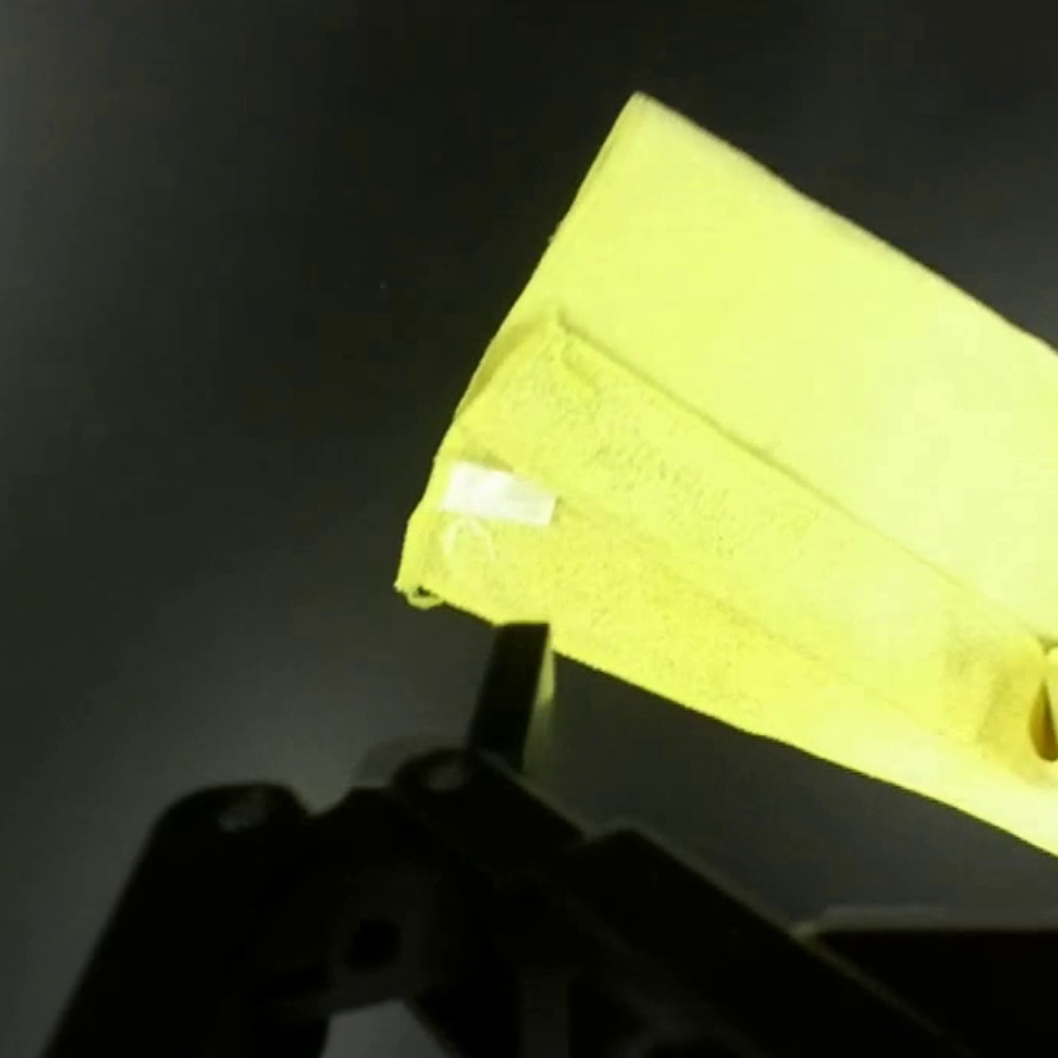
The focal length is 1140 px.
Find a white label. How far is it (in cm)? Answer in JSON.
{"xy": [497, 494], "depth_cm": 39.1}
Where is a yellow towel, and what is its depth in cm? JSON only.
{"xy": [889, 405], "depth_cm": 40.7}
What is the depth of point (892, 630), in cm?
43.0
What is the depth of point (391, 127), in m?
0.360
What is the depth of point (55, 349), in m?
0.368
